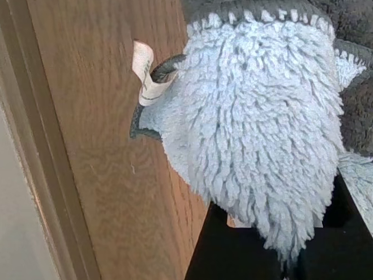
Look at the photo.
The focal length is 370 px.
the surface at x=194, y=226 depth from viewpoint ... 0.562 m
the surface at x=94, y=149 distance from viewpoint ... 0.515 m
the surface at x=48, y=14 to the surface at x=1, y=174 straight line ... 0.185 m
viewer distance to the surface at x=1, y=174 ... 0.438 m
